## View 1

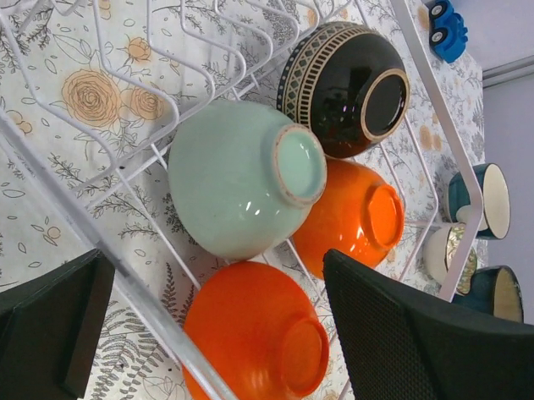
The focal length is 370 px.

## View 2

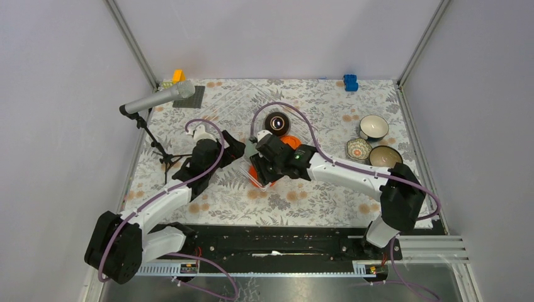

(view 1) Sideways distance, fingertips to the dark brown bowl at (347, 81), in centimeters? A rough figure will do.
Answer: right 9
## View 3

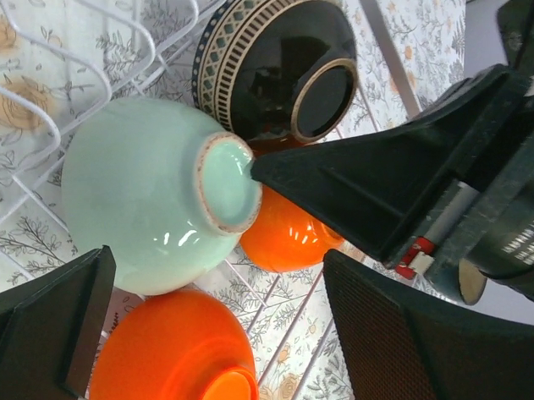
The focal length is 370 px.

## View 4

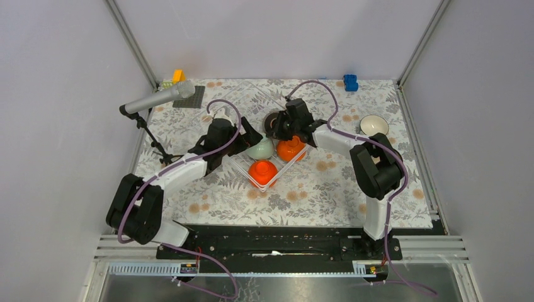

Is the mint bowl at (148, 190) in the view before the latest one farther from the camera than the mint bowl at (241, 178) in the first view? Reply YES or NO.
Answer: NO
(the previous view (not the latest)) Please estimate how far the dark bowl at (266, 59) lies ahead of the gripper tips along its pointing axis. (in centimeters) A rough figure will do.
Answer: 10
